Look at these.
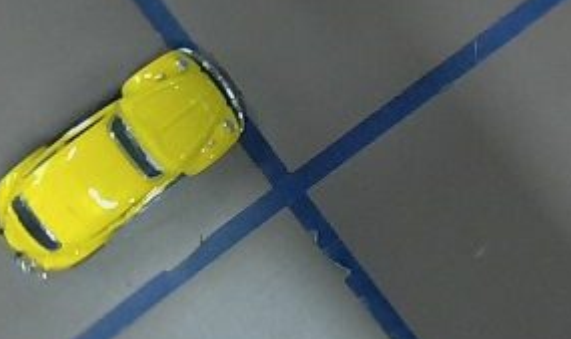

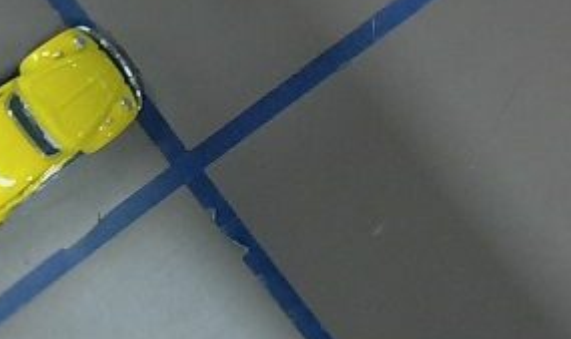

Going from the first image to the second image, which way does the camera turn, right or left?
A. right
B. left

A

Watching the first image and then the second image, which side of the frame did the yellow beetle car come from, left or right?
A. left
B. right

B

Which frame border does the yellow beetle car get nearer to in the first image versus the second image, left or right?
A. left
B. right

B

